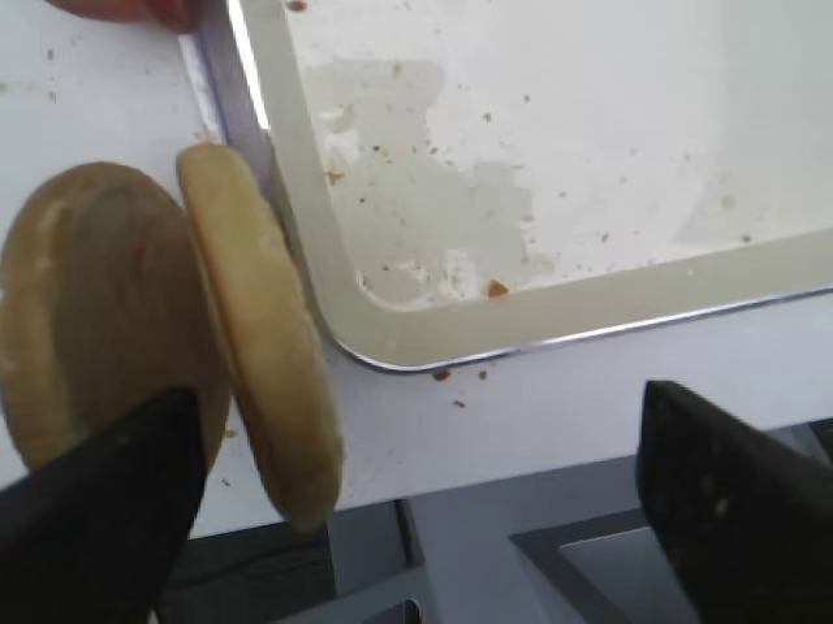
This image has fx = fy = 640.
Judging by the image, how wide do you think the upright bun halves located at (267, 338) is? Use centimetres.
1.7 cm
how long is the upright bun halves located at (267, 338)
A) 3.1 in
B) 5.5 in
A)
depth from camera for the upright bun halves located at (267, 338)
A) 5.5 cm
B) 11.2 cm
B)
